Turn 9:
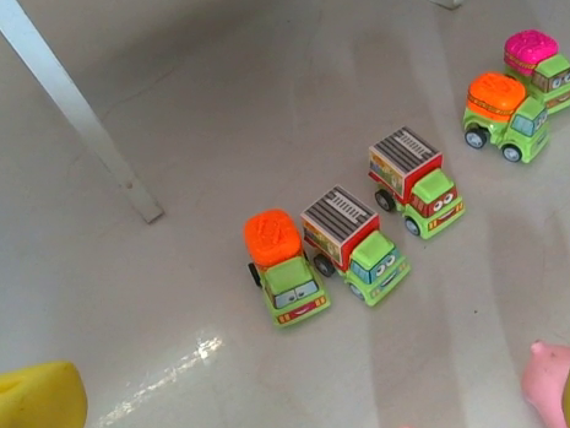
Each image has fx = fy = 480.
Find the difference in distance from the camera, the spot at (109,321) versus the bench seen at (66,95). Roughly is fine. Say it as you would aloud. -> Four centimetres
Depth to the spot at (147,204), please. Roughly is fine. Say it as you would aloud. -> Twenty-nine centimetres
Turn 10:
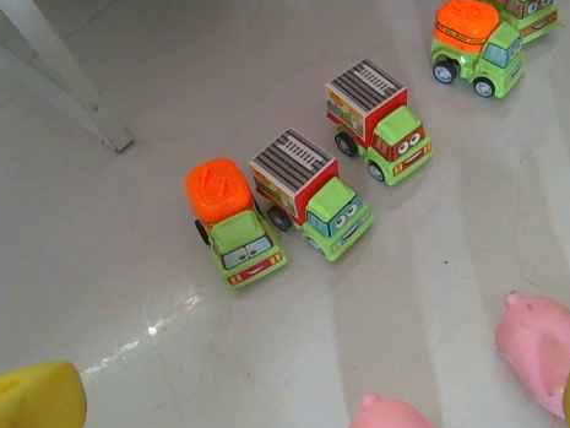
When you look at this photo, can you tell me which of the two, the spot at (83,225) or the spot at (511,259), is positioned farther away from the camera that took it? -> The spot at (83,225)
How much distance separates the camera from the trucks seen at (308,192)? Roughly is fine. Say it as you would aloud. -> Twenty centimetres
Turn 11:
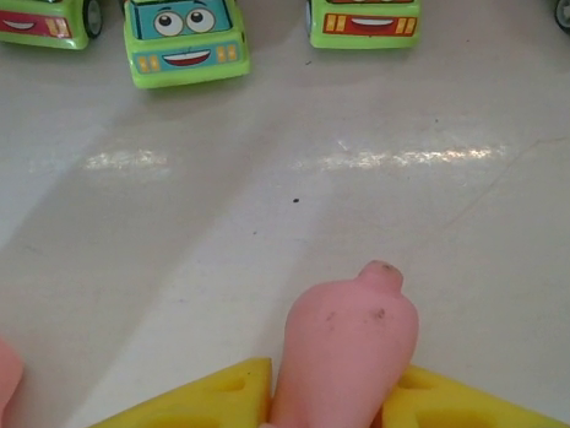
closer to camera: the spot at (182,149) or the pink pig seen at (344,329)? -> The pink pig seen at (344,329)
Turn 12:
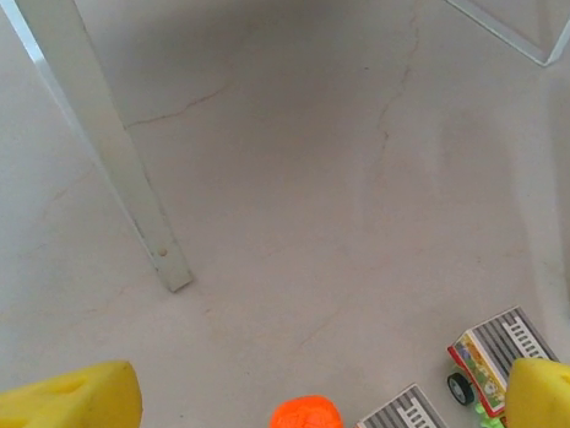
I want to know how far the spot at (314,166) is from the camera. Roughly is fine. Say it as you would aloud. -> Twenty-seven centimetres
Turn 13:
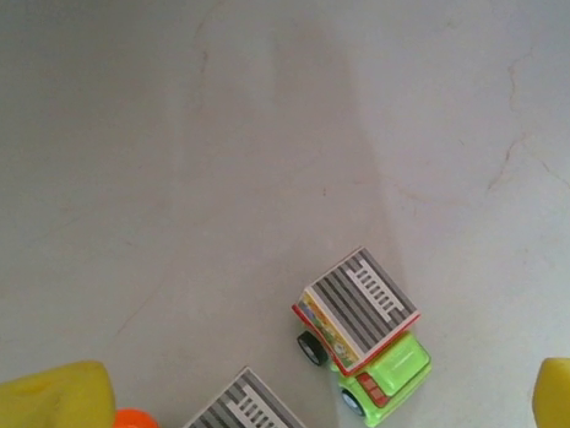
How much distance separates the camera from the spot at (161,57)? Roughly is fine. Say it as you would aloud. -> Twenty-three centimetres
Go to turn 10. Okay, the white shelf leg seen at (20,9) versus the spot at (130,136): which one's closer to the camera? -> The white shelf leg seen at (20,9)
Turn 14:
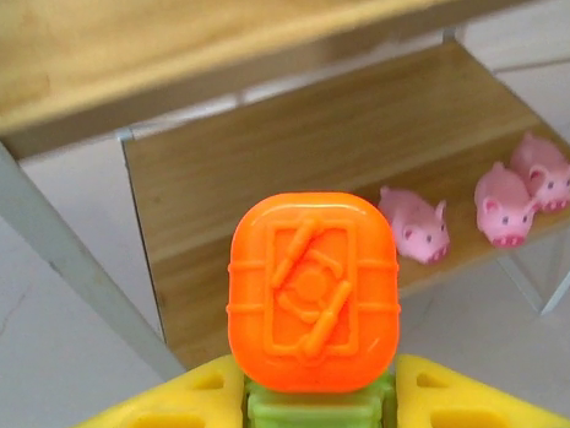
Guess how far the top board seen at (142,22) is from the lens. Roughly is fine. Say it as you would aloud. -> Fourteen centimetres
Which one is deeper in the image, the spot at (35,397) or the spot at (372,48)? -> The spot at (35,397)
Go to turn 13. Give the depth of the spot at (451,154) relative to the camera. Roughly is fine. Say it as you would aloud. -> Twenty-two centimetres
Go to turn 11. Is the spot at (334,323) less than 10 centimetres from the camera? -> Yes
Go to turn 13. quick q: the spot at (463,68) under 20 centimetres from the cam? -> No
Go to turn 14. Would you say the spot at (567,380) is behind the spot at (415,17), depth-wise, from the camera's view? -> Yes
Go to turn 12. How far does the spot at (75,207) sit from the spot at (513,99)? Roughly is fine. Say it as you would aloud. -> Twenty-seven centimetres
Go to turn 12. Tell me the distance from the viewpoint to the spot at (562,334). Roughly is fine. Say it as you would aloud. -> Twenty-one centimetres
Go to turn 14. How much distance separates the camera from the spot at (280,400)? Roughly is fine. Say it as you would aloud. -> Seven centimetres
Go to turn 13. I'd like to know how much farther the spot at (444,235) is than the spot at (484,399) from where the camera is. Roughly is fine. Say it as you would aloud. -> Three centimetres
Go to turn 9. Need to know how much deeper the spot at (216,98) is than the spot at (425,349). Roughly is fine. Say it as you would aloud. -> Fourteen centimetres
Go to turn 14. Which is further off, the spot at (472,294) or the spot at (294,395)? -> The spot at (472,294)
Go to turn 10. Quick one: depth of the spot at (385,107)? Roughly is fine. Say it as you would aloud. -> Twenty-one centimetres
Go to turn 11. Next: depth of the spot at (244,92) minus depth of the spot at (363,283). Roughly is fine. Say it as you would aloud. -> Four centimetres
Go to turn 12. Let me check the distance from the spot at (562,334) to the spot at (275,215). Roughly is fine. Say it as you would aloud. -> Fifteen centimetres
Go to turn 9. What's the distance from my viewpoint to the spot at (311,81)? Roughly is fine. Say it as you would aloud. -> Thirty-five centimetres
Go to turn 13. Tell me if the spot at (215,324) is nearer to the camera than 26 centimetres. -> Yes
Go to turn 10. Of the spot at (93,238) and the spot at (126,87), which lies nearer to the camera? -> The spot at (93,238)
